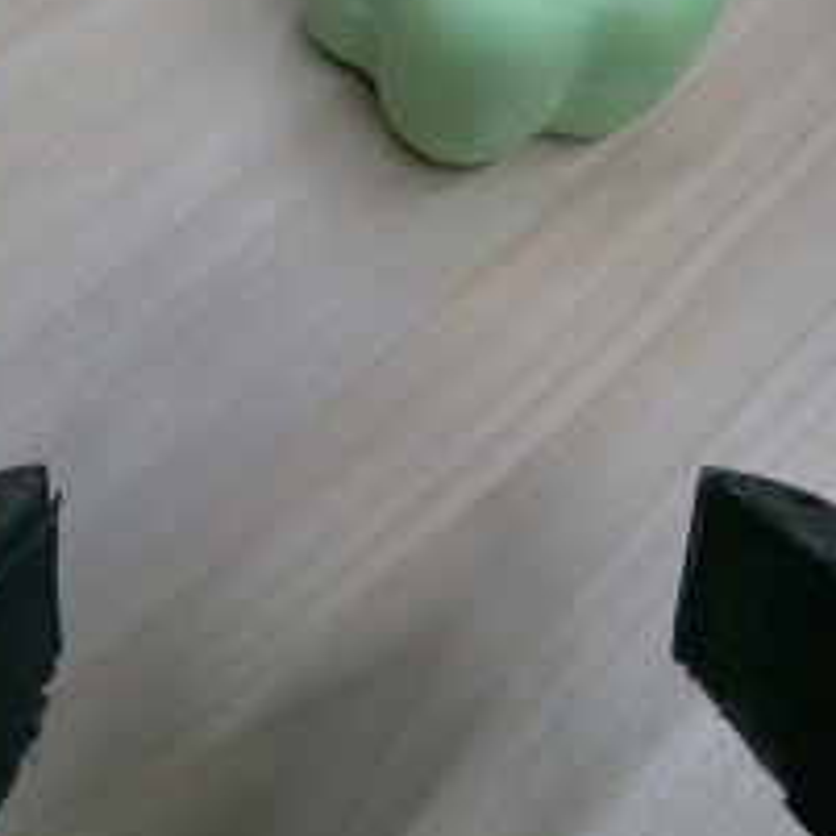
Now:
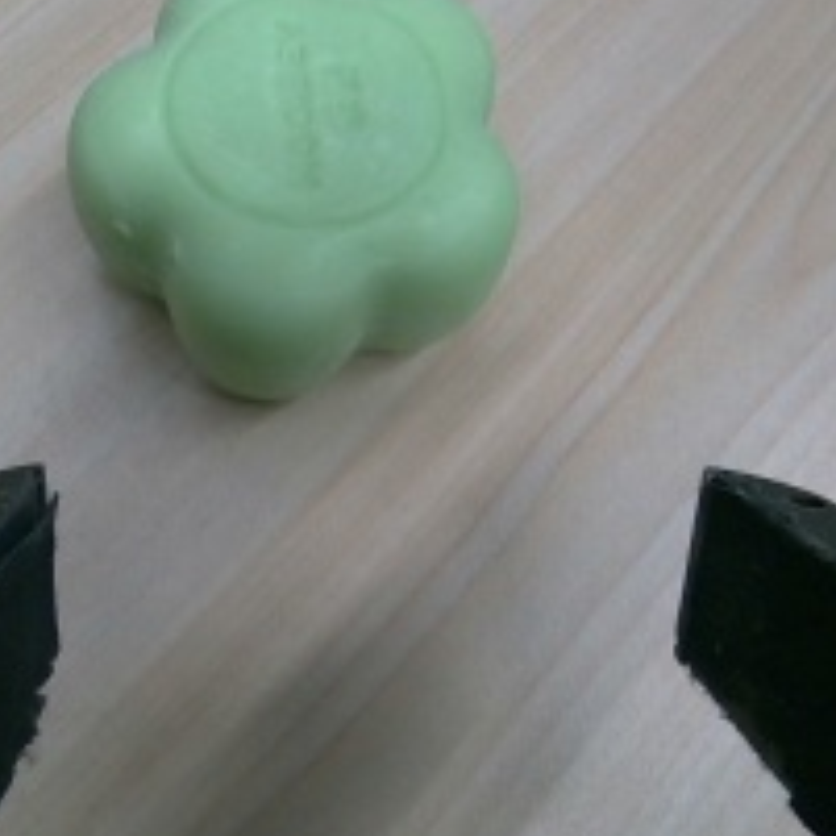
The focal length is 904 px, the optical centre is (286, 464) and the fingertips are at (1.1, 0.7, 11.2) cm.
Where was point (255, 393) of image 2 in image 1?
[449, 154]
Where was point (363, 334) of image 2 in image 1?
[566, 92]
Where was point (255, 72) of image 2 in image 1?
out of view
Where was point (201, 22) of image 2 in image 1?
out of view
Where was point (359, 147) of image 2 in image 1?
out of view
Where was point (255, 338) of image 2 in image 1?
[479, 63]
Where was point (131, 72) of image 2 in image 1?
out of view
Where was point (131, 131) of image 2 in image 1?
out of view
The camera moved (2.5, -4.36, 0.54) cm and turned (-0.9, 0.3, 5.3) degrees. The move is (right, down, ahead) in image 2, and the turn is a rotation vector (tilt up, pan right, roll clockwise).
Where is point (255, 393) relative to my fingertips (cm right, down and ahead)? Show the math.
Match in image 1: (449, 154)
Lens distortion: small
With the camera's turn undone = (449, 154) rotated by (0.9, -0.3, -5.3) degrees = (415, 125)
Disparity in y = 125 − 393 = -268 px
Pixels from centre = 125 − 464 = -339 px
Depth = (focal length × move down − pixels from centre × move ahead) ÷ disparity = (904 × (-4.36) − (-339) × 0.54) ÷ (-268) = (-3941.44 − (-183.06)) ÷ (-268) = -3758.38 ÷ (-268) = 14.0 cm
Right of the camera = (x − centre x) × depth ÷ focal length = (255 − 286) × 14.0 ÷ 904 = -0.5 cm
Down from the camera = (y − centre y) × depth ÷ focal length = (393 − 464) × 14.0 ÷ 904 = -1.1 cm
From the fingertips = (right, down, depth) − fingertips = (-0.5, -1.1, 14.0) − (1.1, 0.7, 11.2) = (-1.6, -1.8, 2.8) cm
Between the fingers? no
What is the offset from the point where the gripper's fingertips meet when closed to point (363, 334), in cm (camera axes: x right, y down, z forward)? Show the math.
Match in image 1: (566, 92)
Lens distortion: small
With the camera's turn undone = (566, 92) rotated by (0.9, -0.3, -5.3) degrees = (526, 52)
Disparity in y = 52 − 334 = -282 px
Pixels from centre = 52 − 464 = -412 px
Depth = (focal length × move down − pixels from centre × move ahead) ÷ disparity = (904 × (-4.36) − (-412) × 0.54) ÷ (-282) = (-3941.44 − (-222.48)) ÷ (-282) = -3718.96 ÷ (-282) = 13.2 cm
Right of the camera = (x − centre x) × depth ÷ focal length = (363 − 286) × 13.2 ÷ 904 = 1.1 cm
Down from the camera = (y − centre y) × depth ÷ focal length = (334 − 464) × 13.2 ÷ 904 = -1.9 cm
From the fingertips = (right, down, depth) − fingertips = (1.1, -1.9, 13.2) − (1.1, 0.7, 11.2) = (0.0, -2.6, 2.0) cm
Between the fingers? no
